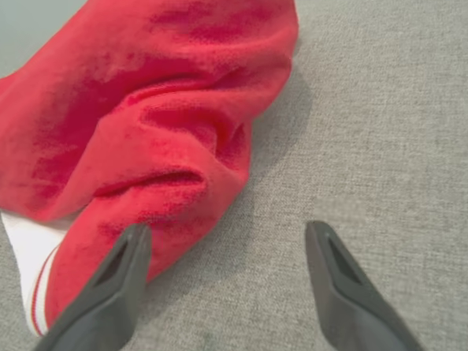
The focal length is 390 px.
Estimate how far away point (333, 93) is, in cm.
20.1
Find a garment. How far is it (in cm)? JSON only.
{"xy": [106, 134], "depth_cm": 14.6}
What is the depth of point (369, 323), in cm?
7.6
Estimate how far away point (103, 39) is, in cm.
15.2
